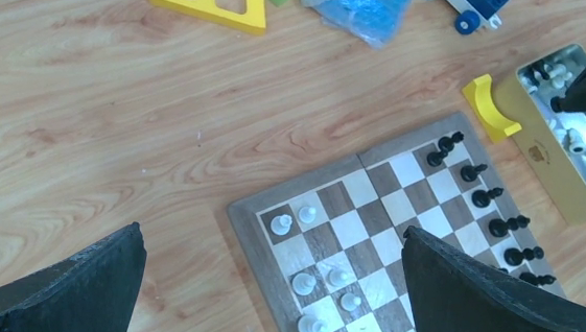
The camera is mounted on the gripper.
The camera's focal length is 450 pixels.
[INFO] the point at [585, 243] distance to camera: 525 millimeters.
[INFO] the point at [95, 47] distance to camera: 455 millimeters.
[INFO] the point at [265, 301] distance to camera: 399 millimeters.
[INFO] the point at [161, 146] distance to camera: 440 millimeters.
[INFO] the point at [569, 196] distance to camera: 512 millimeters.
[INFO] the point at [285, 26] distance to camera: 517 millimeters.
